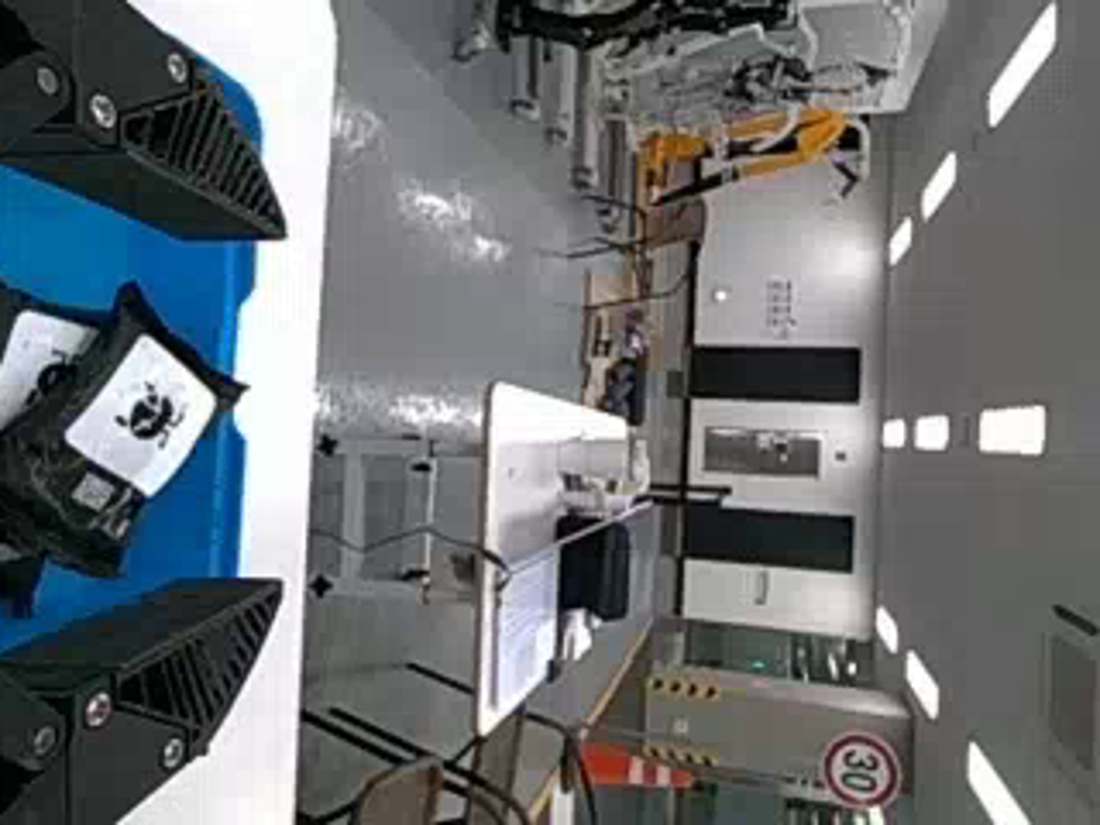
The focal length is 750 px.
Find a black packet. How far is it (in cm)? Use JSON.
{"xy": [87, 455], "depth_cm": 34.1}
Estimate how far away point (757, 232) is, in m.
8.54
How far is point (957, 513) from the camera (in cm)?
587.3
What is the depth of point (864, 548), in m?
8.25
